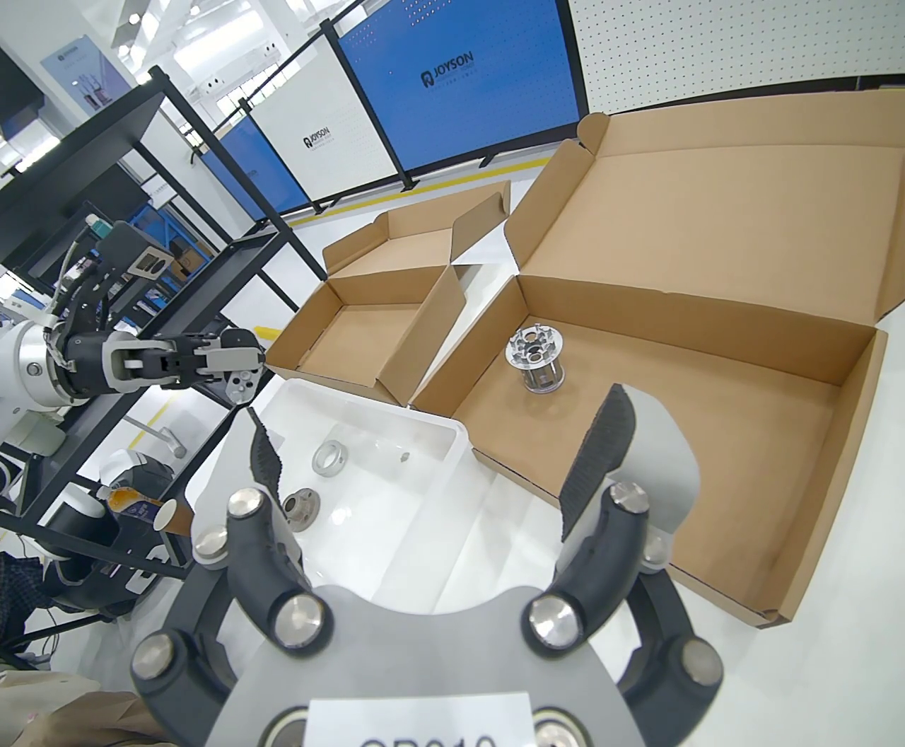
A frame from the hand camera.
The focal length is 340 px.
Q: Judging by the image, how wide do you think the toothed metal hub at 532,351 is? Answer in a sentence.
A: The width across the toothed metal hub at 532,351 works out to 4.9 cm.
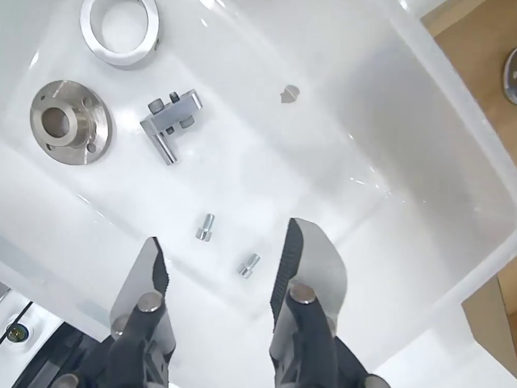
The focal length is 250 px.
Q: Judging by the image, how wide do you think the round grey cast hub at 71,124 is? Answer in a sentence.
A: The width across the round grey cast hub at 71,124 works out to 5.1 cm.
